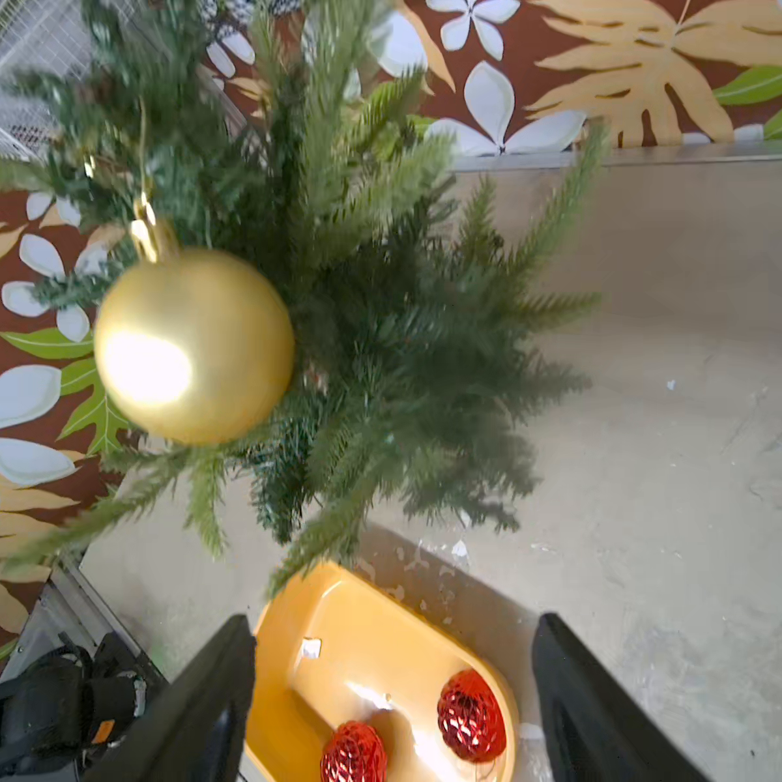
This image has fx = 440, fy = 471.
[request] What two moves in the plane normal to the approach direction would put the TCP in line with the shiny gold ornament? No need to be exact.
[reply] left by 5 centimetres and up by 4 centimetres
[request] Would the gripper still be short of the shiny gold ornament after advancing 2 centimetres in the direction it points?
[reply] yes
